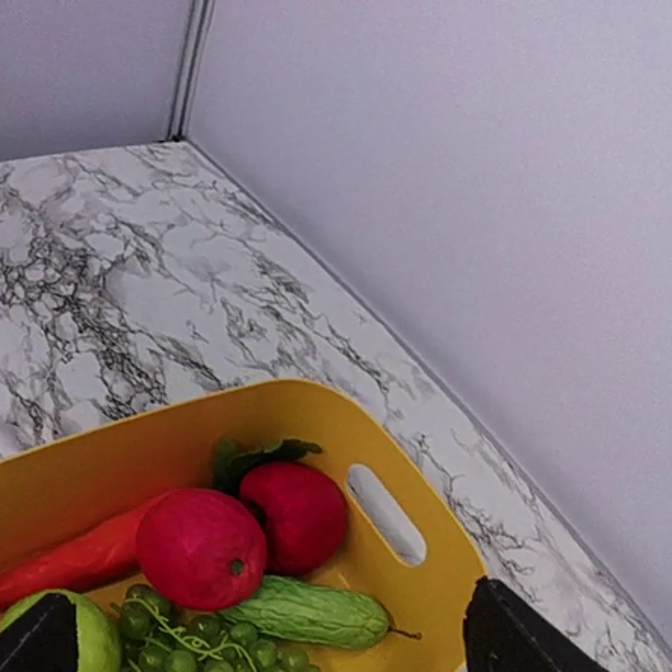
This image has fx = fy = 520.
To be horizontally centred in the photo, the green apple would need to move right.
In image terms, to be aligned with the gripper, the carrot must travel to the right.
